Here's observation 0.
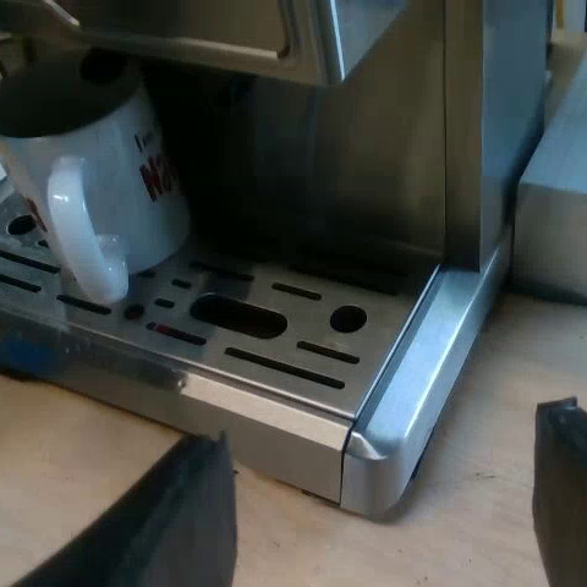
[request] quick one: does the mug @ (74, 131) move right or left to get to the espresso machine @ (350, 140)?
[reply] right
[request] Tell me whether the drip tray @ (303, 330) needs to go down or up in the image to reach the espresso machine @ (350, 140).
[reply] up
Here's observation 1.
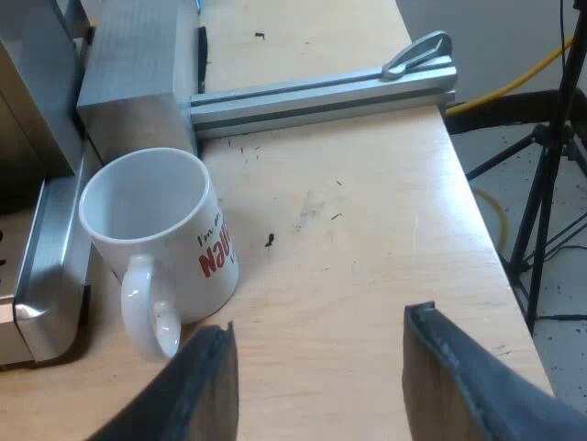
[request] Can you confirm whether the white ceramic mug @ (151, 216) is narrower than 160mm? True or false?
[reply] true
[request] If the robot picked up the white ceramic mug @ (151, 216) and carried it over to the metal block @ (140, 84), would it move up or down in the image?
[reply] up
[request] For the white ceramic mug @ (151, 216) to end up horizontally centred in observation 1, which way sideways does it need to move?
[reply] right
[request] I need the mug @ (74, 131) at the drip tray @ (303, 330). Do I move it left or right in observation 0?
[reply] right
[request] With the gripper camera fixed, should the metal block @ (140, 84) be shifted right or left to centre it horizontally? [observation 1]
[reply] right
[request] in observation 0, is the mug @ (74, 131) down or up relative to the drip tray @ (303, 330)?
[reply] up
